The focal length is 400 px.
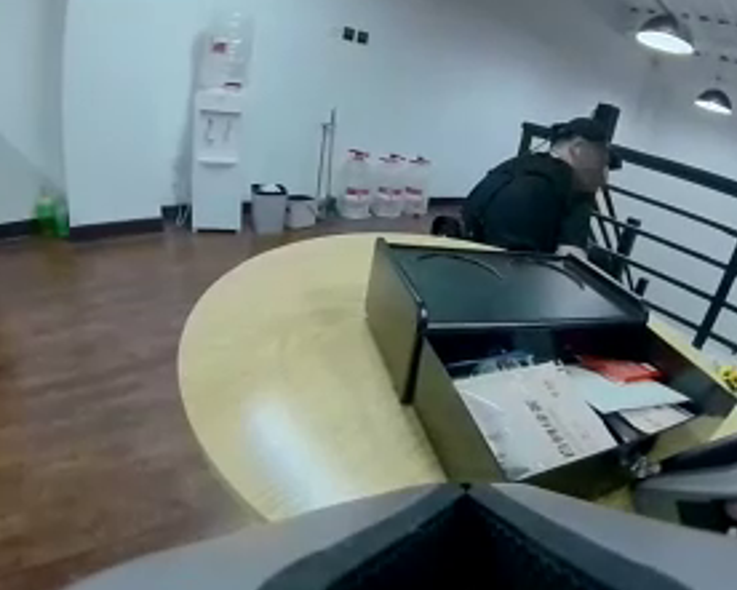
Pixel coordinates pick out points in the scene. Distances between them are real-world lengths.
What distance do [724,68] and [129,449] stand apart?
22.219ft

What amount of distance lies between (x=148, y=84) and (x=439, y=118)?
2.25 meters

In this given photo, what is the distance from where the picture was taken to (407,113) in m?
3.12

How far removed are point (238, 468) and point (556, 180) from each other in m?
1.26

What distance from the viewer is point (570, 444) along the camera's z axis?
21.5 cm

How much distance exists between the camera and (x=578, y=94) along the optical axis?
156.27 inches

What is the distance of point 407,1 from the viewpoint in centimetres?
266.0

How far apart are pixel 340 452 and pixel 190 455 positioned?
998 mm

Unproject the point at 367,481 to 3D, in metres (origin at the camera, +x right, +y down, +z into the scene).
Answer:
(-0.004, 0.116, 0.241)

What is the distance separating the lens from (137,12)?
181.0 cm

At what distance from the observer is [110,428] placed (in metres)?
1.11

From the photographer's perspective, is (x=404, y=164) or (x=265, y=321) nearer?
(x=265, y=321)

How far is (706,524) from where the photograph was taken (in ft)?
0.48

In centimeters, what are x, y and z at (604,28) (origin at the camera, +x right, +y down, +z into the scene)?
(266.9, -324.5, 370.4)

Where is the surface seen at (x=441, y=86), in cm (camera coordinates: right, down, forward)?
(56.9, -178.1, 315.4)

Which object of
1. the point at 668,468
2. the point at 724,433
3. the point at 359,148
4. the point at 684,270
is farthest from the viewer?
the point at 684,270

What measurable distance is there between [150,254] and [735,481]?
2.44m

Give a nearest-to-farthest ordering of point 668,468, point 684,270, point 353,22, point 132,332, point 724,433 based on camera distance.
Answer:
point 668,468
point 724,433
point 132,332
point 353,22
point 684,270

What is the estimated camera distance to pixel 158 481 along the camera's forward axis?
3.213 feet

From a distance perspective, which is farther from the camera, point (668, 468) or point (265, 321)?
point (265, 321)

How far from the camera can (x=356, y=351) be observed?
0.37 m

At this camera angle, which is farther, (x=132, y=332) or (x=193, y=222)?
(x=193, y=222)

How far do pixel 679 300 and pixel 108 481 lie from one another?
5.26 metres
